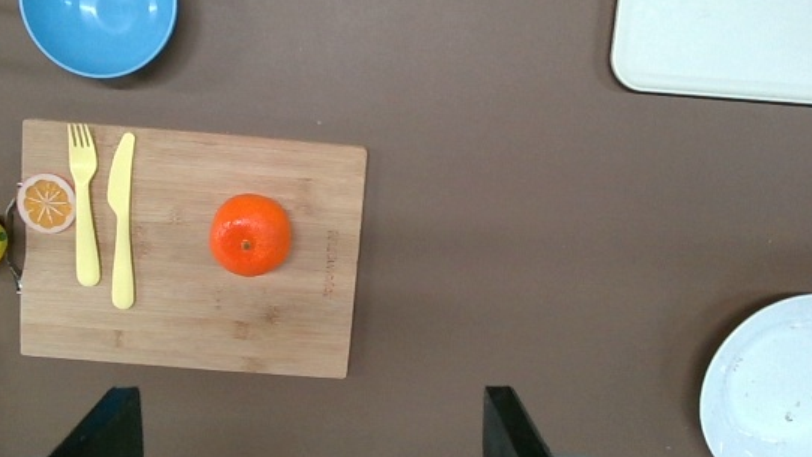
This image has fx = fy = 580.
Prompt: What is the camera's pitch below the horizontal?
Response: 76°

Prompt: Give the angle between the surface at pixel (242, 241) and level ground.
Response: 5°

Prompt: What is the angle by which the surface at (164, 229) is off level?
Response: 1°

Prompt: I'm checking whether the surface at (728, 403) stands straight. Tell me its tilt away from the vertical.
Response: 73°

